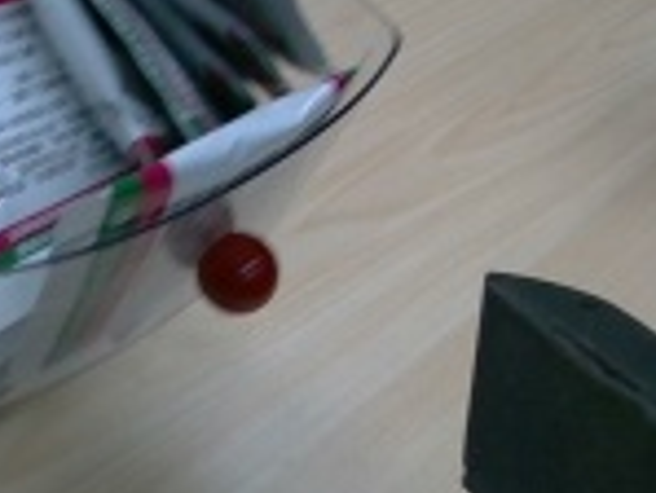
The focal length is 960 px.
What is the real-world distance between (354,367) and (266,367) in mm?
31

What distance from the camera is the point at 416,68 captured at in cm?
48.8

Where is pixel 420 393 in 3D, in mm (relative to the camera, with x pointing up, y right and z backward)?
(-49, 29, -332)

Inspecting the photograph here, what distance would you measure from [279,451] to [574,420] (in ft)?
0.724

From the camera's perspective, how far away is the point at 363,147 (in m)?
0.430

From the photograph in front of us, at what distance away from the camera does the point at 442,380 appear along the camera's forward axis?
0.339 metres

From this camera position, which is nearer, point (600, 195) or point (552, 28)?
point (600, 195)

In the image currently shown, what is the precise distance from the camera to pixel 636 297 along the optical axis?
39.5cm

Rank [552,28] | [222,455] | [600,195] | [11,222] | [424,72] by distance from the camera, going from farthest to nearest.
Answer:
[552,28]
[424,72]
[600,195]
[222,455]
[11,222]

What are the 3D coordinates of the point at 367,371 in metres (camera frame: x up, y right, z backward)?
(-0.043, 0.012, -0.334)

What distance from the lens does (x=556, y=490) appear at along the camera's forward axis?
91mm

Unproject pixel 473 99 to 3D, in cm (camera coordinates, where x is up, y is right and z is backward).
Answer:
(6.9, 6.5, -47.8)

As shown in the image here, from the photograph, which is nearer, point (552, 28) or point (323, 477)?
point (323, 477)

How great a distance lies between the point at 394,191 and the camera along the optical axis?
0.412 meters

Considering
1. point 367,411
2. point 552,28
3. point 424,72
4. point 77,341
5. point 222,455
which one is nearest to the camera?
point 77,341

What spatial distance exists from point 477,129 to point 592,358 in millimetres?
377

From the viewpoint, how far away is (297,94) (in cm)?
19.4

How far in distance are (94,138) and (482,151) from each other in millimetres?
276

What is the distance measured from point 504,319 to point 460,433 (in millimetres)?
232

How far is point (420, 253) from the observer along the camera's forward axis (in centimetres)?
38.6

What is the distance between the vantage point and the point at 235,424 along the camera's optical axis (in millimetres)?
304

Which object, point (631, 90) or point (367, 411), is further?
point (631, 90)

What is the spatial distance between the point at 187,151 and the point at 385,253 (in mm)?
209
